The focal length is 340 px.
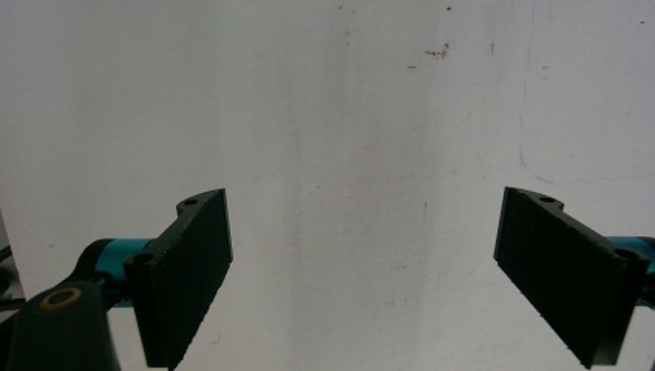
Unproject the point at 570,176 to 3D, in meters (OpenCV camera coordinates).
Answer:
(0.165, -0.005, 0.226)

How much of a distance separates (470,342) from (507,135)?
0.498 feet

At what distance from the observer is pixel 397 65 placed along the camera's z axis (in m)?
0.190

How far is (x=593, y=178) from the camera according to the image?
0.751 feet

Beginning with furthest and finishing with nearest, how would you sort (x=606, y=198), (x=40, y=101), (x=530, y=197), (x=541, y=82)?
1. (x=606, y=198)
2. (x=541, y=82)
3. (x=40, y=101)
4. (x=530, y=197)

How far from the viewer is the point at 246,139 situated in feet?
0.614

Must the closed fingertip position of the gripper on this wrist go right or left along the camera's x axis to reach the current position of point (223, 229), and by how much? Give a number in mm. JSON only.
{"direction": "left", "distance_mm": 39}

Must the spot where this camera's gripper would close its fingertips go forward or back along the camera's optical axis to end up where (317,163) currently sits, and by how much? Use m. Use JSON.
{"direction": "forward", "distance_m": 0.084}

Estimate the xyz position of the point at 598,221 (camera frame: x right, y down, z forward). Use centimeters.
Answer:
(19.4, 2.6, 23.8)

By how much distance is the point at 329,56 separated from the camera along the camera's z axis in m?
0.183

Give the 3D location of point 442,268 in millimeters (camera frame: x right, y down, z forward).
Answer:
(78, 56, 227)

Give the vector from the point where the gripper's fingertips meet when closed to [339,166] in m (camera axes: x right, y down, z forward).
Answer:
(-0.002, -0.018, 0.086)

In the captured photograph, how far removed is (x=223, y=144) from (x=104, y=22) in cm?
8.1

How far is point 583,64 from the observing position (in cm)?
20.7

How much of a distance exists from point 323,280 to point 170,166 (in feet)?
0.376

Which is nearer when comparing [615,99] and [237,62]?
[237,62]

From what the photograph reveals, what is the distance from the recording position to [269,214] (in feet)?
0.655

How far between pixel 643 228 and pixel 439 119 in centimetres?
18.6

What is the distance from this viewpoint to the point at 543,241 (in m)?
0.085

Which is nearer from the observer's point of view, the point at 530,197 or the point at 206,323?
the point at 530,197

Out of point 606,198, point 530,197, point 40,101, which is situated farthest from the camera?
point 606,198

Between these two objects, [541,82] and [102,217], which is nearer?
[102,217]

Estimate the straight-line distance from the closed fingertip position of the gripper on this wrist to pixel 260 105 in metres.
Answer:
0.098

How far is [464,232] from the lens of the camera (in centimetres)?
22.3

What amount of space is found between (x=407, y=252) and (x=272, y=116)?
12.1cm

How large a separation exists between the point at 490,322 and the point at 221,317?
0.190 m

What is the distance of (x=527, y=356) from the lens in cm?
25.8
